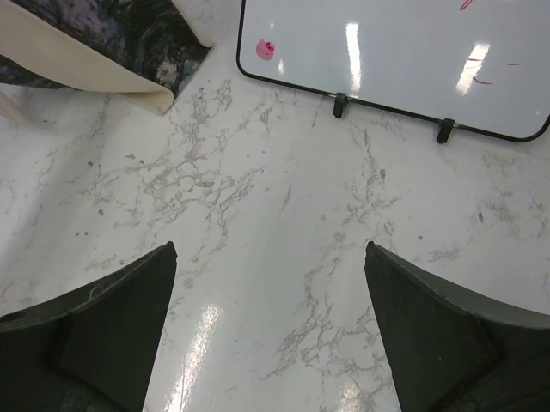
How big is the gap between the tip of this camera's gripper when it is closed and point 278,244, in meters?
0.272

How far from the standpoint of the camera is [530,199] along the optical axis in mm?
413

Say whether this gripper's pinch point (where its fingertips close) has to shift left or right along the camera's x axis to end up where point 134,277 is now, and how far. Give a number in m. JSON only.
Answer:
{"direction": "left", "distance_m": 0.043}

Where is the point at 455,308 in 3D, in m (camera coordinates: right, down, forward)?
(0.042, 0.023, 0.076)

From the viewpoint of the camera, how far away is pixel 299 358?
36.7 cm

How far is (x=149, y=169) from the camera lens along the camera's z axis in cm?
48.0

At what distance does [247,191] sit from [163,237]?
12.5 centimetres

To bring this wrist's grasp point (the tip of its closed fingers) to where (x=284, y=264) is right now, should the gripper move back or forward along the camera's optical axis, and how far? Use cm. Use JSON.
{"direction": "forward", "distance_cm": 26.0}

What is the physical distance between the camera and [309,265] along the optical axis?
405mm

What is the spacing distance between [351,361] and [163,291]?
29.3 centimetres

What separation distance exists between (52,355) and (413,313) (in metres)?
0.091

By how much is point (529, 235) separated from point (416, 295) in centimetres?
40.2

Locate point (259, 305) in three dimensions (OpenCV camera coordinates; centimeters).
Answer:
(-1.7, 11.5, 39.3)

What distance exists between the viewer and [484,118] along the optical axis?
0.419 m

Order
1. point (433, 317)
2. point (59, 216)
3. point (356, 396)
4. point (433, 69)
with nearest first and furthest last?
point (433, 317) < point (356, 396) < point (433, 69) < point (59, 216)

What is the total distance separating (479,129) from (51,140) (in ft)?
2.024

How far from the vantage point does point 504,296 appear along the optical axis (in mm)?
372

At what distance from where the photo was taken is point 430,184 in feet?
1.418

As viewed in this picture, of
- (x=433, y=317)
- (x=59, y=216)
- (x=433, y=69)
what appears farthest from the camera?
(x=59, y=216)

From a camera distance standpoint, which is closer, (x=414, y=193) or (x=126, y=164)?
(x=414, y=193)

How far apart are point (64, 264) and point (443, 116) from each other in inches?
20.87

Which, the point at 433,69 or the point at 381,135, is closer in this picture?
the point at 433,69

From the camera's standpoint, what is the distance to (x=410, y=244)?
0.405 meters

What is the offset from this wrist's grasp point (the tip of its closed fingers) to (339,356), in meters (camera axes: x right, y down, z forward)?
(0.073, 0.143, 0.215)

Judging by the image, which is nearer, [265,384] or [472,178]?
[265,384]

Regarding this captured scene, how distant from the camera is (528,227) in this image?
399mm

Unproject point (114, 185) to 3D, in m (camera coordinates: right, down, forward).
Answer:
(-0.225, -0.030, 0.474)
